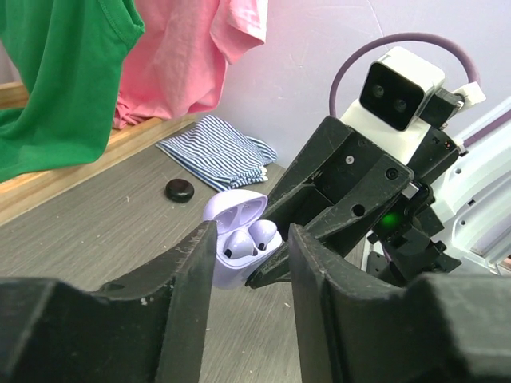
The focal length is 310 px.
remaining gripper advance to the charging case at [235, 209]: 1.2 cm.
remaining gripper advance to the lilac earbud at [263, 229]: 1.0 cm.
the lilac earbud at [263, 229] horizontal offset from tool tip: Right 0.7 cm.
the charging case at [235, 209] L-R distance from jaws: Left 0.8 cm.
